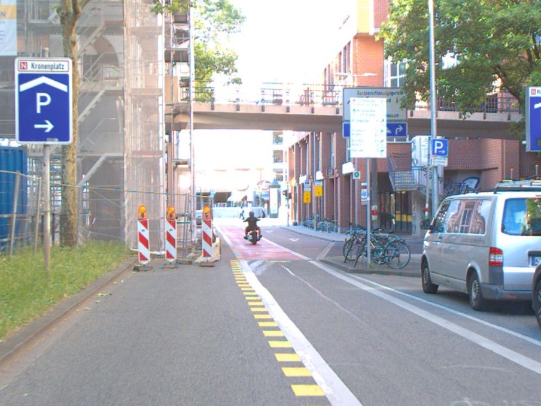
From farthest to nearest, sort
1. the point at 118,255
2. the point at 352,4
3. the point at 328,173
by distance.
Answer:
the point at 328,173 > the point at 352,4 > the point at 118,255

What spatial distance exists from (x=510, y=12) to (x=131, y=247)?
13497 mm

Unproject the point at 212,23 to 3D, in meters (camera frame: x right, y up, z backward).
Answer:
(-3.56, 10.56, -59.52)

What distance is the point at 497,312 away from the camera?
50.3 ft

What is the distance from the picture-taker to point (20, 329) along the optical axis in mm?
11399

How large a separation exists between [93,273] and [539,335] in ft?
32.8

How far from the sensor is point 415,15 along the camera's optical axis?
98.9 feet

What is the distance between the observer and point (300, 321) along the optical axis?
1367cm

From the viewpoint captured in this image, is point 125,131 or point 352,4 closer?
point 125,131

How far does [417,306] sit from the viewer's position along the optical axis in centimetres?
1608

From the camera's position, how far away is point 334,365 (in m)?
9.86

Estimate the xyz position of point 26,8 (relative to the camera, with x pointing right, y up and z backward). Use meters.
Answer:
(-8.47, 6.43, -33.54)

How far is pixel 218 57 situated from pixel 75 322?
45.4 metres

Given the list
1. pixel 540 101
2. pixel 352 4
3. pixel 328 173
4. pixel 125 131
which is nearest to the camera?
pixel 540 101

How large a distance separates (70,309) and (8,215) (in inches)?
307

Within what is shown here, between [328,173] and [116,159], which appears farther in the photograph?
[328,173]

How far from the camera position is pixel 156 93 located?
107 feet

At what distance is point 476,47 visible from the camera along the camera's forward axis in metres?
26.2

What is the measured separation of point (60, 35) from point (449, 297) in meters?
19.8

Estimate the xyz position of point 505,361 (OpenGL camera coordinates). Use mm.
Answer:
(2515, -1617, -10348)

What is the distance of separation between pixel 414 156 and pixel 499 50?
1099 inches

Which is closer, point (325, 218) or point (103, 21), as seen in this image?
point (103, 21)

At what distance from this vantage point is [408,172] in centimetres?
5458
